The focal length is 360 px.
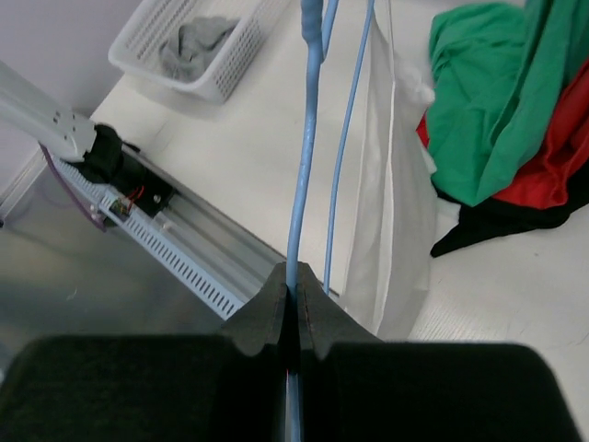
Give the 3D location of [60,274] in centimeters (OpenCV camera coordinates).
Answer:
(-45.4, 9.5, 68.6)

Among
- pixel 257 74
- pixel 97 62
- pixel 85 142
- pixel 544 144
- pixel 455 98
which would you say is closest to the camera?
pixel 544 144

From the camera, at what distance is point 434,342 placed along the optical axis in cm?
3.3

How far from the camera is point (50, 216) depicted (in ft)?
2.444

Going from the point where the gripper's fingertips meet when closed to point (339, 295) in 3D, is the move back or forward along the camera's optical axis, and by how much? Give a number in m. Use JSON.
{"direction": "forward", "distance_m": 0.361}

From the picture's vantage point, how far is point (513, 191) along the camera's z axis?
1.426 feet

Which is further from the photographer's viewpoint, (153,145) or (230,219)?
(153,145)

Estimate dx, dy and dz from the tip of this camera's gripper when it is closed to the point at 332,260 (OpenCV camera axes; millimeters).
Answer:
(56, 33, 379)

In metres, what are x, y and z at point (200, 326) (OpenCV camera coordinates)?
(-0.149, 0.157, 0.558)

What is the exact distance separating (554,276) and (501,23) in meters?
0.339

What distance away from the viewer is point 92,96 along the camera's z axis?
2.755 ft

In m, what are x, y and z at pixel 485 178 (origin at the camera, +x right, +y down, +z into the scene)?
(0.223, -0.056, 0.419)

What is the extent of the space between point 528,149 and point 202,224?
476 mm

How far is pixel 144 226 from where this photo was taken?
652mm

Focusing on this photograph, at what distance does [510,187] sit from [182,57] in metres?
0.597

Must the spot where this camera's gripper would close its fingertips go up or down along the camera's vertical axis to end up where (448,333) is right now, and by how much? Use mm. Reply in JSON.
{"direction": "down", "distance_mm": 119}

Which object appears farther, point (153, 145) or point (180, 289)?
point (153, 145)

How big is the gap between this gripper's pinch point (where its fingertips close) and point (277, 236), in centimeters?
41.9

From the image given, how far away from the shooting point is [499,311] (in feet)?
1.452

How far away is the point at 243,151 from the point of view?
640 millimetres

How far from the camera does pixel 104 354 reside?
33mm

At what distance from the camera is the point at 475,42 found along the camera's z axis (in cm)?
46.7

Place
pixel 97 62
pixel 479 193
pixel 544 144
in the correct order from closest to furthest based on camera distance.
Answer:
1. pixel 544 144
2. pixel 479 193
3. pixel 97 62

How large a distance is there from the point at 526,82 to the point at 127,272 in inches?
24.94

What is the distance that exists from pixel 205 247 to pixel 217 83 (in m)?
0.286

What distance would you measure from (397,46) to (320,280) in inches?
16.55
